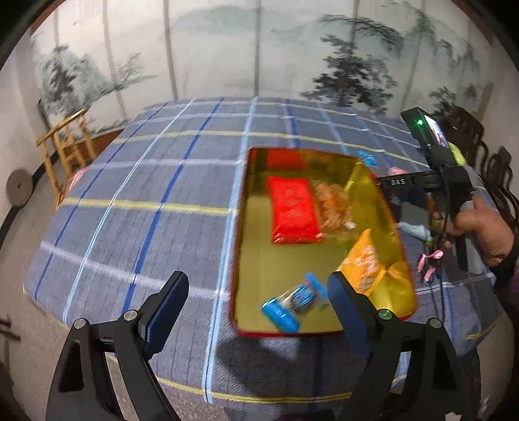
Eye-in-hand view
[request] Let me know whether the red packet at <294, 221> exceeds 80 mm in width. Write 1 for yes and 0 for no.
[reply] 0
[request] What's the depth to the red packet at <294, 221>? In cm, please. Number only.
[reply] 23
